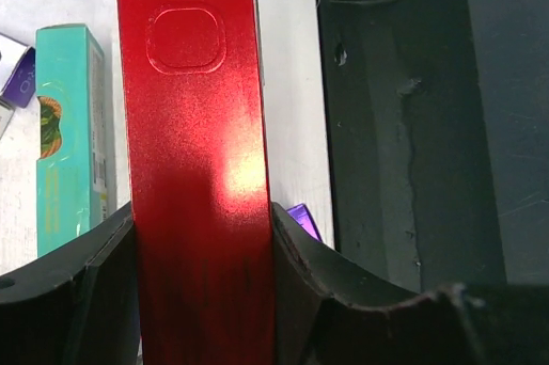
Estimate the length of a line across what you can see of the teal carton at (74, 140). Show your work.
True size ≈ 4.7 cm
Endpoints: (40, 141), (103, 140)
Apparent size = sqrt((103 - 40)^2 + (141 - 140)^2) = 63 px
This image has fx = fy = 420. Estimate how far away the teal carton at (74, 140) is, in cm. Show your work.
Distance from the camera = focal length * true size / apparent size = 420 * 4.7 / 63 = 31.3 cm
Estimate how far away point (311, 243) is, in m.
0.10
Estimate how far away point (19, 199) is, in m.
0.35
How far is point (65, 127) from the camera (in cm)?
30.9
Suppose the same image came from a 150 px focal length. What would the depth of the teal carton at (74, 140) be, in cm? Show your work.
Distance from the camera = focal length * true size / apparent size = 150 * 4.7 / 63 = 11.2 cm
